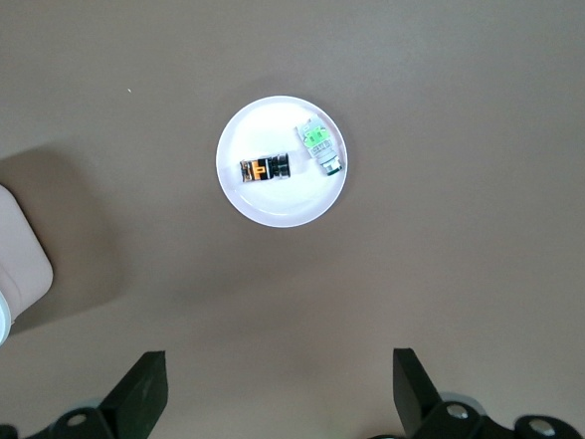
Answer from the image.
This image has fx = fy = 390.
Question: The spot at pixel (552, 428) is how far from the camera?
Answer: 3.6 inches

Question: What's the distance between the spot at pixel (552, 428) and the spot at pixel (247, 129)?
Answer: 19.6 inches

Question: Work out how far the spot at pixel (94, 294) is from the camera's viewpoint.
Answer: 24.5 inches

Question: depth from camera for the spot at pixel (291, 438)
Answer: 26.8 inches

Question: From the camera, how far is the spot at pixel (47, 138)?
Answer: 22.2 inches

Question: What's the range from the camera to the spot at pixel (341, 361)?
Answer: 25.0 inches

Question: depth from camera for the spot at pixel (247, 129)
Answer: 21.2 inches

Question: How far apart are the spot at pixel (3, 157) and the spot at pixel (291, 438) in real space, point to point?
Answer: 25.4 inches

